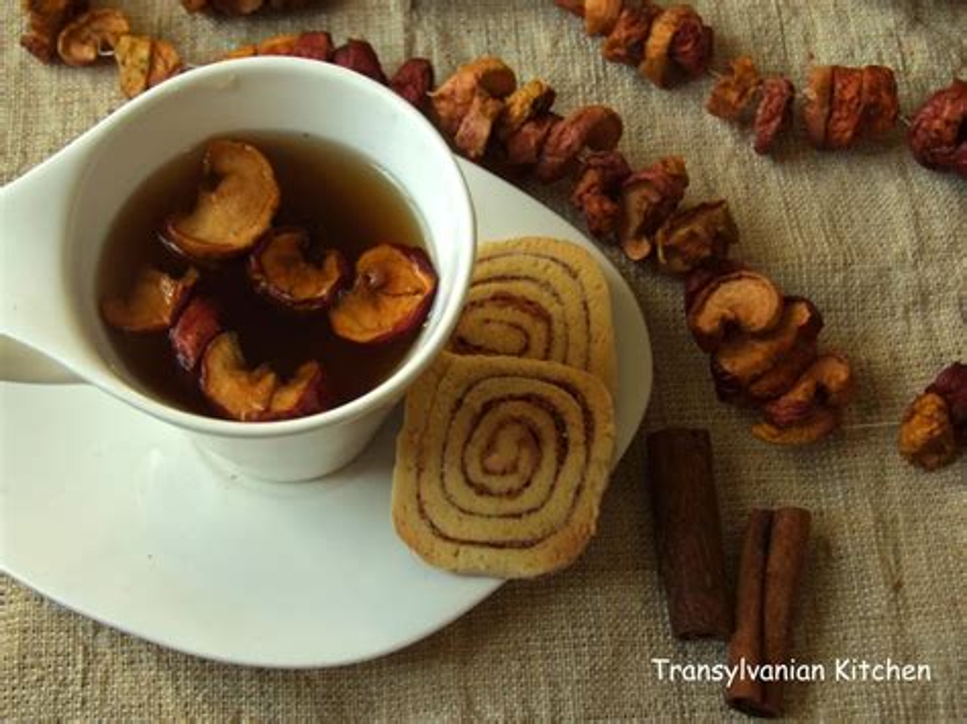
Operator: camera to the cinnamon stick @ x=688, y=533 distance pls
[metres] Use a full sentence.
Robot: The cinnamon stick @ x=688, y=533 sits 0.550 m from the camera.
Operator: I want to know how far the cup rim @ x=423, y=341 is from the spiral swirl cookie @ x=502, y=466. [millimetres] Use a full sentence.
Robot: The 3D distance between the cup rim @ x=423, y=341 and the spiral swirl cookie @ x=502, y=466 comes to 66 mm.
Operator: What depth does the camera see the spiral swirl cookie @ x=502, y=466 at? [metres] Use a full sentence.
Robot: The estimated depth of the spiral swirl cookie @ x=502, y=466 from the camera is 0.529 m.
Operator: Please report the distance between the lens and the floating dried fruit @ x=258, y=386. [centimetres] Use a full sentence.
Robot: The floating dried fruit @ x=258, y=386 appears at a camera distance of 48.2 cm.
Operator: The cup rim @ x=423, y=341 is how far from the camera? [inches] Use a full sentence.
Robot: The distance between the lens and the cup rim @ x=423, y=341 is 18.8 in.
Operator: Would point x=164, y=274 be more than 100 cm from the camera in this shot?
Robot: no
